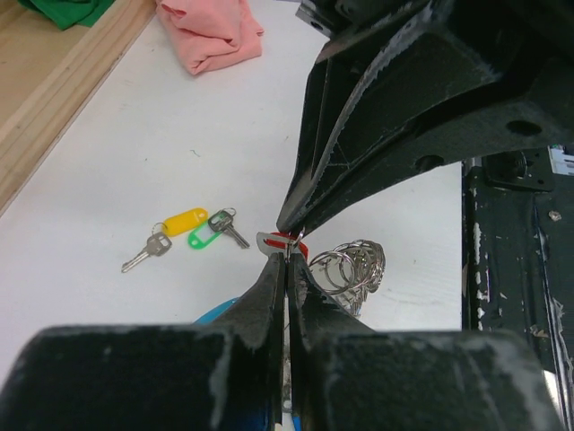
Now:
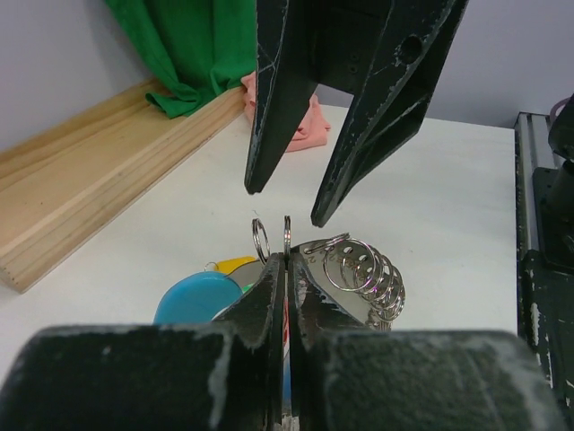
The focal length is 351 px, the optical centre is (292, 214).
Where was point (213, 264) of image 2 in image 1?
[160, 224]
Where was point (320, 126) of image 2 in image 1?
[252, 31]
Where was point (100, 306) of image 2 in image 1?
[45, 289]
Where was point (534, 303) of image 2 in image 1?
[476, 223]
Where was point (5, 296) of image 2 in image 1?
out of view
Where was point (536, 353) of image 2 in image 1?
[477, 272]
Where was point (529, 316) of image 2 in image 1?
[472, 236]
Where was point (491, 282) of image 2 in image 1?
[439, 206]
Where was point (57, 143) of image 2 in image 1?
out of view
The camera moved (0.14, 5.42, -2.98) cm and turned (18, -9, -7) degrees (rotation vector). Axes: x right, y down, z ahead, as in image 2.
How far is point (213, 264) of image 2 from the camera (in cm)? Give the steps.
Same point in image 1: (160, 224)
Lens distortion: small
Without the rotation = (160, 224) rotated by (-18, 9, 7) degrees = (208, 322)
Parallax in y = 322 - 264 = 58 px
Pixels from centre = 322 - 214 = 108 px
Depth = (focal length * move down - pixels from centre * move ahead) / parallax = (351 * 5.42 - 108 * (-2.98)) / 58 = (1902.42 - (-321.84)) / 58 = 2224.26 / 58 = 38.3 cm
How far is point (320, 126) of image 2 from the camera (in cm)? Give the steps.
Same point in image 1: (252, 31)
Lens distortion: small
Without the rotation = (252, 31) rotated by (-18, 9, 7) degrees = (323, 155)
Parallax in y = 155 - 126 = 29 px
Pixels from centre = 155 - 214 = -59 px
Depth = (focal length * move down - pixels from centre * move ahead) / parallax = (351 * 5.42 - (-59) * (-2.98)) / 29 = (1902.42 - 175.82) / 29 = 1726.6 / 29 = 59.5 cm
